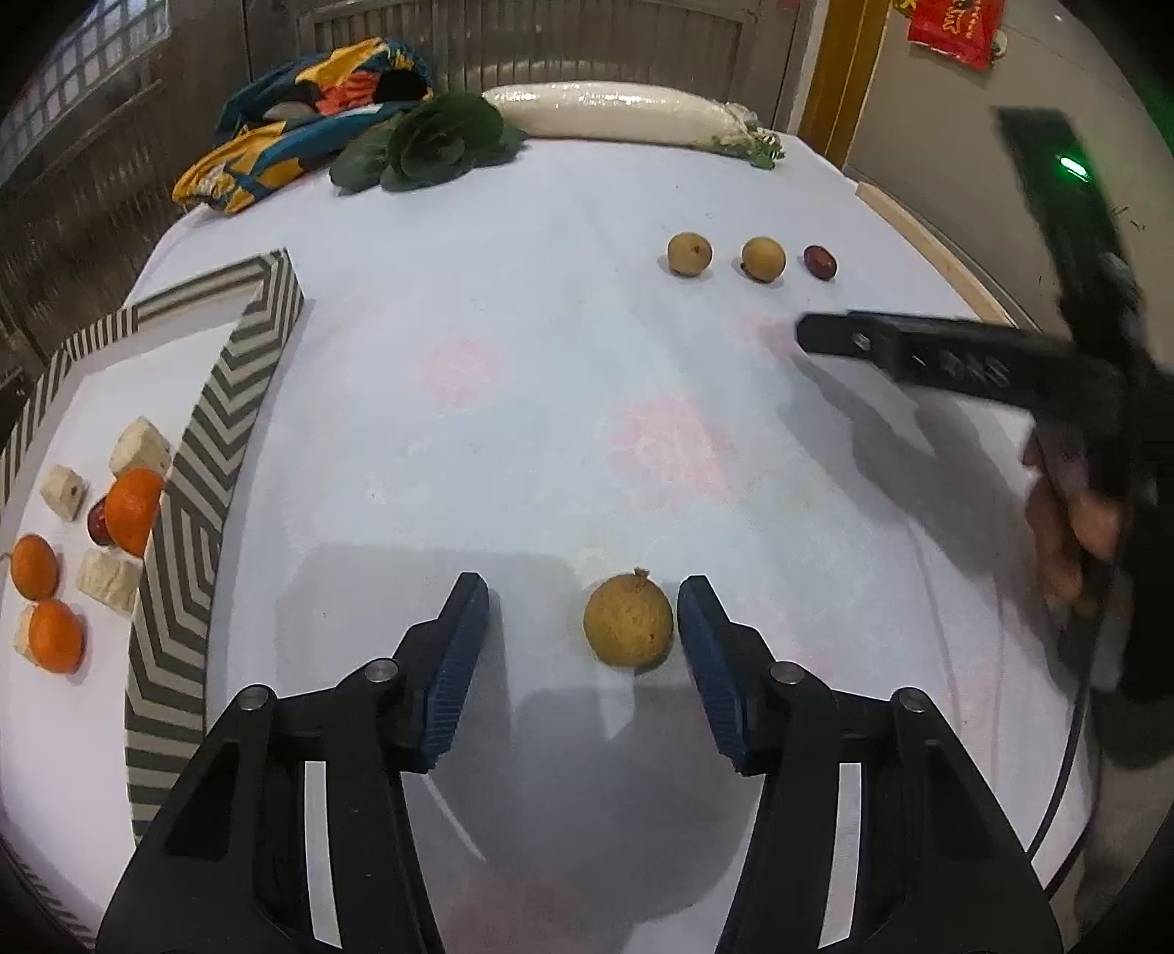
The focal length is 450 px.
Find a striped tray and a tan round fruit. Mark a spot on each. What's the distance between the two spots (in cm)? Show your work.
Striped tray: pixel (213, 441), depth ~ 12.1 cm
Tan round fruit: pixel (628, 621), depth ~ 10.5 cm
Offset across the image ~ 15.0 cm
Depth offset = 12.1 - 10.5 = 1.6 cm
Straight-line distance = sqrt(offset across the image**2 + depth offset**2) = sqrt(15.0**2 + 1.6**2) = 15.1 cm
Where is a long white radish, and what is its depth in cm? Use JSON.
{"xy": [624, 122], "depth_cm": 34.8}
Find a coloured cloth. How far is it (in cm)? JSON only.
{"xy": [309, 140], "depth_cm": 29.1}
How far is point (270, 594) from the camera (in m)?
0.117
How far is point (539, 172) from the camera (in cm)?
30.5
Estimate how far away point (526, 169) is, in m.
0.306
